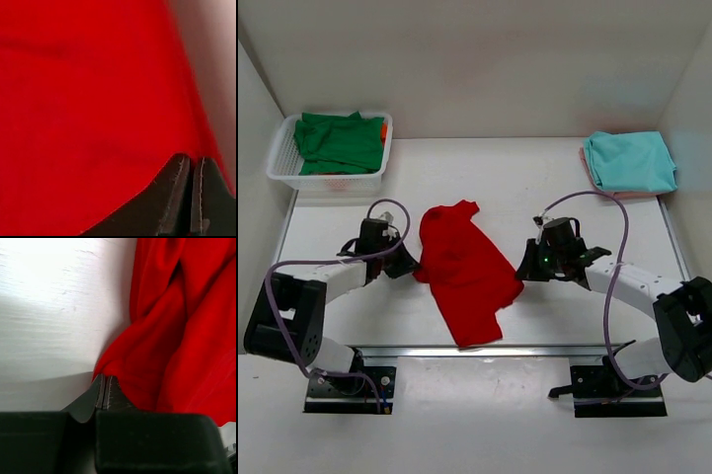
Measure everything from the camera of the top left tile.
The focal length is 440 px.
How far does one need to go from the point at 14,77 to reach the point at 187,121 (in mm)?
83

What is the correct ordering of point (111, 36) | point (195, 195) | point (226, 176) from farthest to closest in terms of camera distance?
point (226, 176)
point (111, 36)
point (195, 195)

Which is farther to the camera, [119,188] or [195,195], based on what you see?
[119,188]

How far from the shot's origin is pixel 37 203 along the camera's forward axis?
0.232 m

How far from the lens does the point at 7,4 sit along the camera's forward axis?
18.7cm

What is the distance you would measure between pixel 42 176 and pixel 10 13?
0.077 m

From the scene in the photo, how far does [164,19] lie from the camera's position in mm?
160

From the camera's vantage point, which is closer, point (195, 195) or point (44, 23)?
point (195, 195)

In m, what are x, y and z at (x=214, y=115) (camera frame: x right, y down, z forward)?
(0.040, -0.001, 0.180)

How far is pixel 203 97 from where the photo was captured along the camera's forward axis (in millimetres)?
181

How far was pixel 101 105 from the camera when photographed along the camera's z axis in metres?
0.176

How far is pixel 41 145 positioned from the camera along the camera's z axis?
0.211 m

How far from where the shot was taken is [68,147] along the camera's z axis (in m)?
0.198

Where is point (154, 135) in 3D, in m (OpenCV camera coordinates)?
(0.014, 0.007, 0.164)

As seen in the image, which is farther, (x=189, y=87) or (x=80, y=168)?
(x=80, y=168)

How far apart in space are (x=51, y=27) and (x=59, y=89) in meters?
0.026

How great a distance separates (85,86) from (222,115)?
0.056 meters

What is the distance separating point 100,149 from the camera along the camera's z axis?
0.187 metres

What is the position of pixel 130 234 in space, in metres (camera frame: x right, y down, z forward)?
(0.002, 0.022, 0.084)

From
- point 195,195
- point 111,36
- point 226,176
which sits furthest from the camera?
point 226,176

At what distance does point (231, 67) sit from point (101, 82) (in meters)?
0.050

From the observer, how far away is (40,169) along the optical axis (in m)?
0.218

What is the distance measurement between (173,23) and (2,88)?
0.292 ft
